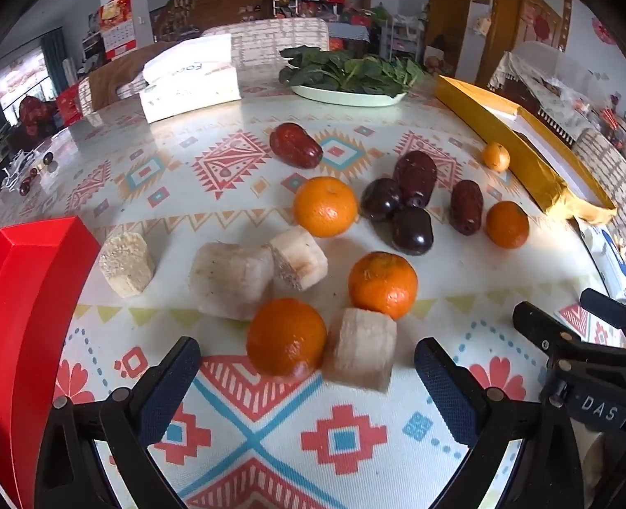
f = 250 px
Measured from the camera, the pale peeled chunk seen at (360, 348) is 8.7 cm away.
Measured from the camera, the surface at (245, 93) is 31.6 cm away.
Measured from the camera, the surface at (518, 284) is 13.4 cm away.
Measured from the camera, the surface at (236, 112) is 26.8 cm away.
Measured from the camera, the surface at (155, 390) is 6.3 cm away.
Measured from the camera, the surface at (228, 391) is 9.9 cm away.
